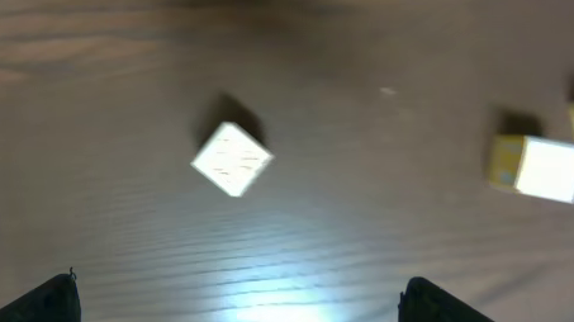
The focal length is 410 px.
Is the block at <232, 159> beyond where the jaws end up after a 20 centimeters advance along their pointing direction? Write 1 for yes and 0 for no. 0
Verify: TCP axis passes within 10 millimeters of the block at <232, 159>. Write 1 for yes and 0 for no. 0
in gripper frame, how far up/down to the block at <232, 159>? 2.8 centimeters down
